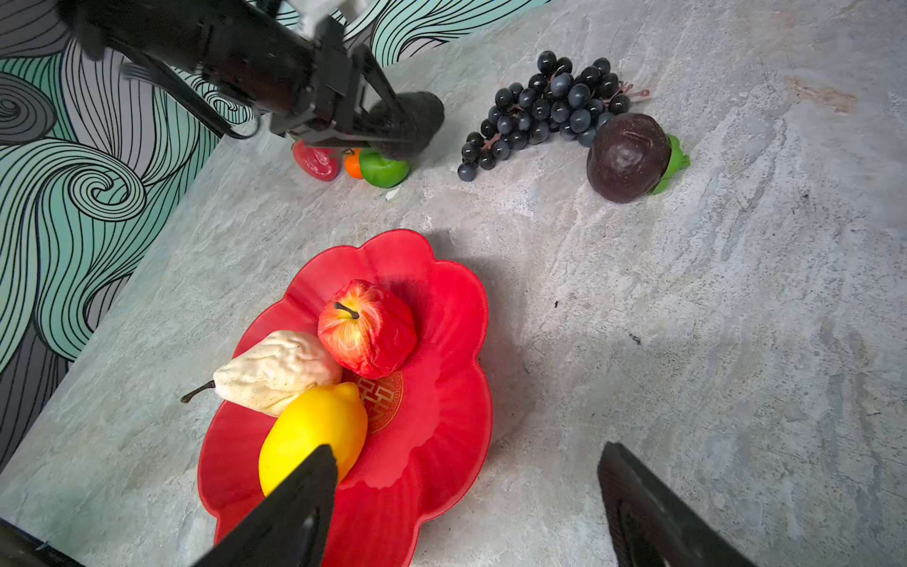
With x right, y down, z forward as the camera axes, give the position of the red apple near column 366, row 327 relative to the gripper's fingertips in inches.
(-2.8, -0.7, 5.3)
how far away is the yellow lemon from the gripper's fingertips in x, y and z? use inches and camera axes x right, y down, z forward, measuring from the fingertips.
(-3.7, 1.5, 4.9)
